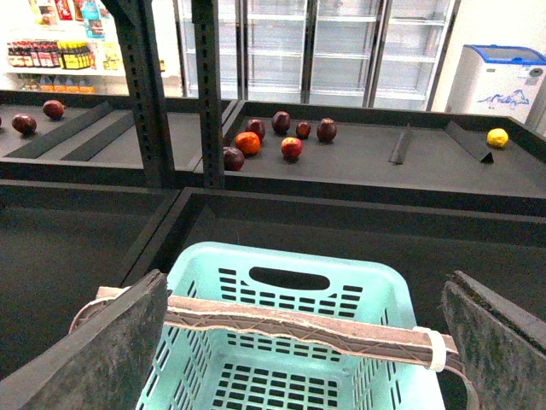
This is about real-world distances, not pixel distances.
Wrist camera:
Find the distance between the spot at (153, 351) and the spot at (258, 255). Answer: 0.38 m
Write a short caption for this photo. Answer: Plastic basket near a store's produce display
How far from the spot at (384, 335) is the basket at pixel (281, 266)? Answer: 0.25 m
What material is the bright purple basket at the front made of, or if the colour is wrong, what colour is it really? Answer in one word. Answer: Mint
How far away does the basket at pixel (281, 266) sit from the point where this was shot? Answer: 0.47 m
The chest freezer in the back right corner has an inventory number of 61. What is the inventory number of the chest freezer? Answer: The chest freezer's inventory number is 61.
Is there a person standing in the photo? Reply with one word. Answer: No
